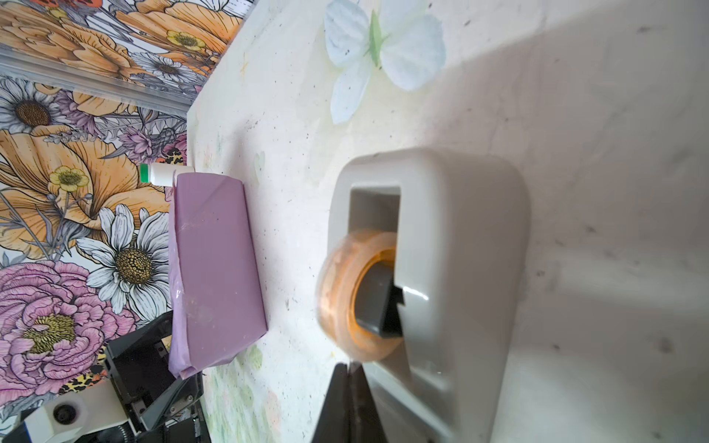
checking depth order, the spot at <186, 215> or the spot at <303, 281> nearer the camera?
Answer: spot at <303, 281>
checking depth order, the spot at <182, 98> or the spot at <630, 55> nearer the camera?
Answer: spot at <630, 55>
checking depth order, the spot at <559, 366> or the spot at <169, 416> nearer the camera?
Answer: spot at <559, 366>
From this vantage point, how far off is the spot at <478, 136>? (in m) A rough figure will do.
Answer: 0.10
Could you tell me how far apart the spot at <169, 416> and the spot at <478, 136> really are? (in m) A rough figure will do.
Answer: 0.40
